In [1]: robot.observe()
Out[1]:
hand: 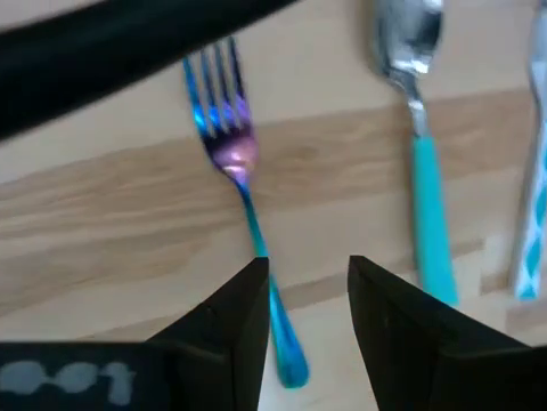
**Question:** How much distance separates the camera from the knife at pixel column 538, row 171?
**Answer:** About 231 millimetres

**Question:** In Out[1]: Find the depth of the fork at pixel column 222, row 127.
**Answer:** About 173 millimetres

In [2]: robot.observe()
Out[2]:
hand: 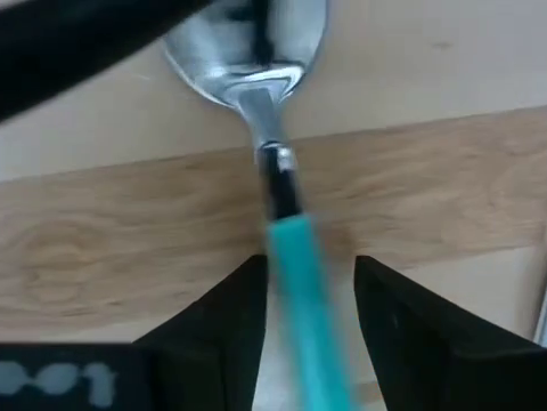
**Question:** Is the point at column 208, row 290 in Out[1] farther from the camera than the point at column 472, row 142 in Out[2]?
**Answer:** Yes

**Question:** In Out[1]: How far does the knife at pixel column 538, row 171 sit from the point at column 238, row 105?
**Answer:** About 196 millimetres

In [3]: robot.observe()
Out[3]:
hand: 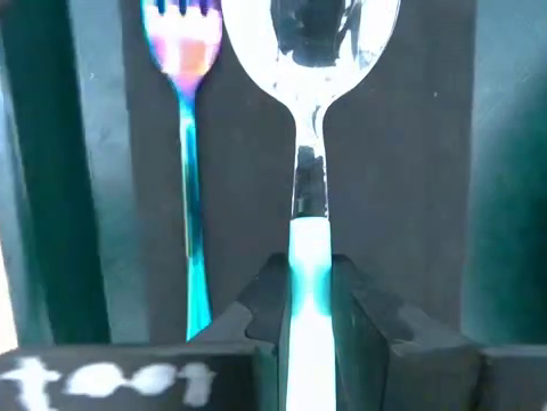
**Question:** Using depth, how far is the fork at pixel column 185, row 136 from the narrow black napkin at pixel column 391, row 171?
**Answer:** About 79 millimetres

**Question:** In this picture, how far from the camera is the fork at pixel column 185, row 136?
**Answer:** About 130 millimetres

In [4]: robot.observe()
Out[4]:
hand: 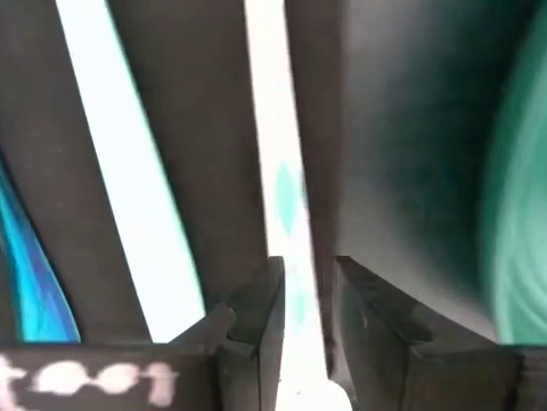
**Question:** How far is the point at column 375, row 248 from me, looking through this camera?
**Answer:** About 141 millimetres

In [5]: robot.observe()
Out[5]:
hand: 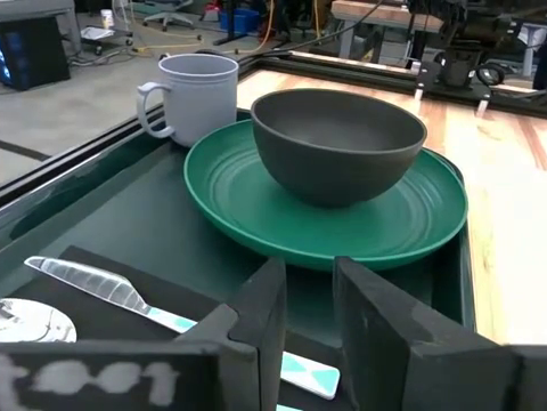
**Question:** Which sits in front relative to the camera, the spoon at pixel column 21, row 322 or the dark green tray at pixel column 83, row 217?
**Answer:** The spoon

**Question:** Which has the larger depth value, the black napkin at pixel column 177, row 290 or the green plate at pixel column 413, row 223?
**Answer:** The green plate

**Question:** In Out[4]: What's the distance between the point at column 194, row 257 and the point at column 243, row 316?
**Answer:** About 59 millimetres

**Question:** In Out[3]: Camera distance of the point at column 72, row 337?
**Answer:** About 124 millimetres

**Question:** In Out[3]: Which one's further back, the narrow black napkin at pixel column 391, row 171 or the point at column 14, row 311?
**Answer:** The narrow black napkin at pixel column 391, row 171

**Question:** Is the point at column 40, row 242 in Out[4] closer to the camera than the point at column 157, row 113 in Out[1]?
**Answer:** Yes

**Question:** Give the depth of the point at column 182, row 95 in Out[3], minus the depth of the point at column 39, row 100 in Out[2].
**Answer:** 42 millimetres

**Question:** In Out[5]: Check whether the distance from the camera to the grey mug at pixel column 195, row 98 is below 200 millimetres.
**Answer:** No

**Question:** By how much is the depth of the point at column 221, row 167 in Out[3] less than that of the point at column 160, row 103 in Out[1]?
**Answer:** 28 millimetres

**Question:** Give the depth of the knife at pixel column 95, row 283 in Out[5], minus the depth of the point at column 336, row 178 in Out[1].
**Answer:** 56 millimetres

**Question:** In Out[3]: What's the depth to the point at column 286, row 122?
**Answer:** About 134 millimetres

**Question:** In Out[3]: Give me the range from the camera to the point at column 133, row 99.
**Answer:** About 127 millimetres

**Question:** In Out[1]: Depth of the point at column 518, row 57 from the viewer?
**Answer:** About 205 millimetres

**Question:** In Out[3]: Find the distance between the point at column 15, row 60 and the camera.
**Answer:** About 110 millimetres

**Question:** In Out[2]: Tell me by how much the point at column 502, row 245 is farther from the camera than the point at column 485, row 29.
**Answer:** About 25 millimetres

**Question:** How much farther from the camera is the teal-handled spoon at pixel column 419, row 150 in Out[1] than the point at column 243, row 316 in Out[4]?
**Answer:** 130 millimetres

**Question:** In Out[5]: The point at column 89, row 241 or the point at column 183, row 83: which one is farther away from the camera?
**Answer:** The point at column 183, row 83

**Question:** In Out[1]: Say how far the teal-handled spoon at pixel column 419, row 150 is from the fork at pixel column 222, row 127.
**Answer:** About 106 millimetres

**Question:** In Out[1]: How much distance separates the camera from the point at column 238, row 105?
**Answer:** About 172 millimetres

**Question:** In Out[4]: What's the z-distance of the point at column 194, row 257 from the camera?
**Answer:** About 123 millimetres

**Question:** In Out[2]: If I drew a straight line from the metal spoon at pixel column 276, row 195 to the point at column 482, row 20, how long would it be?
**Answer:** About 71 millimetres

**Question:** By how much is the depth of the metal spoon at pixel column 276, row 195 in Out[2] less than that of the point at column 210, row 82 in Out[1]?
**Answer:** 66 millimetres

